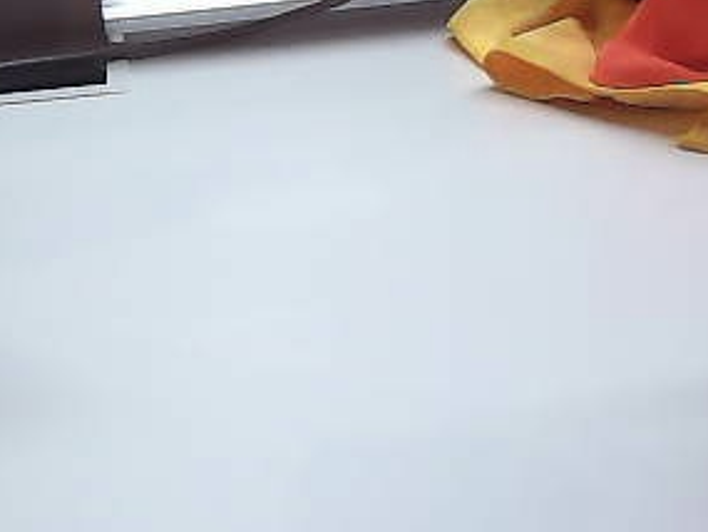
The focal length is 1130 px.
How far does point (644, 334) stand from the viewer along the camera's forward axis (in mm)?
419

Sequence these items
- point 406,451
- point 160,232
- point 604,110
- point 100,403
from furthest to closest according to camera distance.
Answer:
1. point 604,110
2. point 160,232
3. point 100,403
4. point 406,451

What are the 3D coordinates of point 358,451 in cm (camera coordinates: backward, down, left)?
(-36.0, 5.9, -0.2)

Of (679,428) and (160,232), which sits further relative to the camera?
(160,232)

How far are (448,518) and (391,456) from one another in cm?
3.3

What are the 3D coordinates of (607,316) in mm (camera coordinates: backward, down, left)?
(-430, 19, -93)

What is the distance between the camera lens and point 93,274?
0.47 m

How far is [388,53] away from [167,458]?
412 mm

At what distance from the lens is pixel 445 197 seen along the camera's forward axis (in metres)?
0.53

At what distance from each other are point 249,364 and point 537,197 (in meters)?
0.18

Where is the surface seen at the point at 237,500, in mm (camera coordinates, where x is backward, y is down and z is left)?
(-339, 72, 35)

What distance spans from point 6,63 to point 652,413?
516mm

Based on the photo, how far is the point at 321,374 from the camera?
1.311ft

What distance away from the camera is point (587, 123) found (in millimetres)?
601

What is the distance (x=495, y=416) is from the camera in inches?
14.76

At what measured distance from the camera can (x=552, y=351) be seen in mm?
410

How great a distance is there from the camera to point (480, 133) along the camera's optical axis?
0.59 meters

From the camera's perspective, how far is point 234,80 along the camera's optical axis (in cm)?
68.2

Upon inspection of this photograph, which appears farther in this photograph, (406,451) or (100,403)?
(100,403)

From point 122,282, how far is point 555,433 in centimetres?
19.3

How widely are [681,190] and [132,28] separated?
0.41m

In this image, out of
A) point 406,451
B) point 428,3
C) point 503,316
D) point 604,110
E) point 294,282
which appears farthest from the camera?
point 428,3

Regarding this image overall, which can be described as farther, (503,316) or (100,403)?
(503,316)
